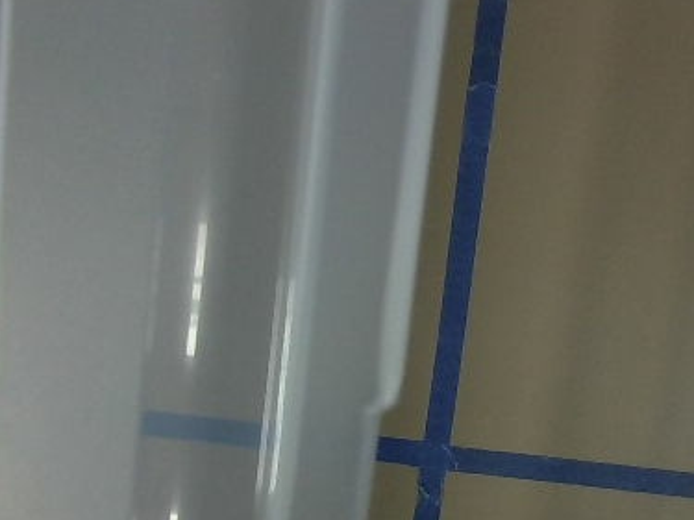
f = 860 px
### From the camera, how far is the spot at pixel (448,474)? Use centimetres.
31.7 centimetres

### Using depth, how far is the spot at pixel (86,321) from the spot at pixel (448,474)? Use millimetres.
144 millimetres

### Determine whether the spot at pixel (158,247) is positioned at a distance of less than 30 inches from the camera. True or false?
true

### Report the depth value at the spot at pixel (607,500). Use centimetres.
31.3 centimetres

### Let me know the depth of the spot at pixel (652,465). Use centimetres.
31.1 centimetres

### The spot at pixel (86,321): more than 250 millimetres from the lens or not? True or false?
true

